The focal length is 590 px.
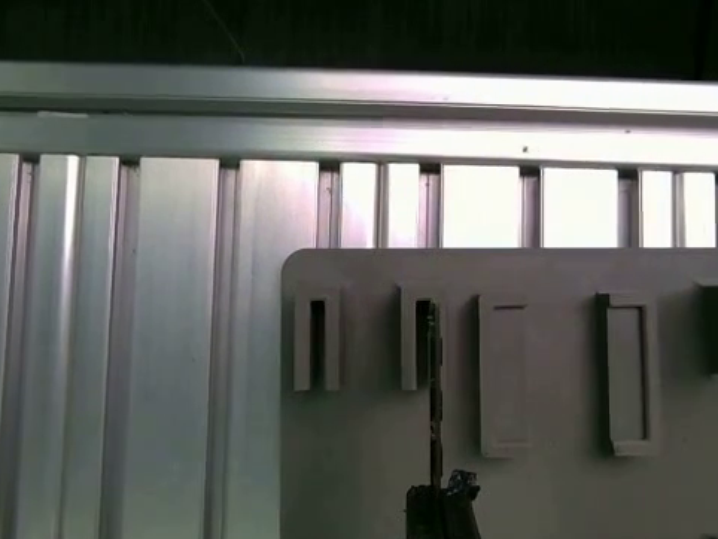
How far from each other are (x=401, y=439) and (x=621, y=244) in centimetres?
11.4

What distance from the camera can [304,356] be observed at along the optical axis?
203 mm

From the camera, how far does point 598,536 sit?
21.6cm

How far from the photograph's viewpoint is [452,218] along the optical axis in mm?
228

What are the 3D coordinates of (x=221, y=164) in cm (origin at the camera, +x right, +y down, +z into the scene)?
(-5.4, -4.1, 23.3)

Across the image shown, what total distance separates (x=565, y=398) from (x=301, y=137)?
0.14m

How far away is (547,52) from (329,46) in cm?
37.3

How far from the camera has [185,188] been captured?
232 millimetres

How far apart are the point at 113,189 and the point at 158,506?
0.402 ft

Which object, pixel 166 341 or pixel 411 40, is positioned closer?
pixel 166 341

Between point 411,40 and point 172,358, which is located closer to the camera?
point 172,358

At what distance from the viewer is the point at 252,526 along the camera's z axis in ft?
0.75

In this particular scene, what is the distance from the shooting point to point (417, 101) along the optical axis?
0.23 meters

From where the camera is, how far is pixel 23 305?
0.763ft

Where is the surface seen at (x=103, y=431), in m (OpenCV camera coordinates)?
(-0.097, 0.061, 0.231)

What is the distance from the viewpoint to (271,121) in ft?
0.77
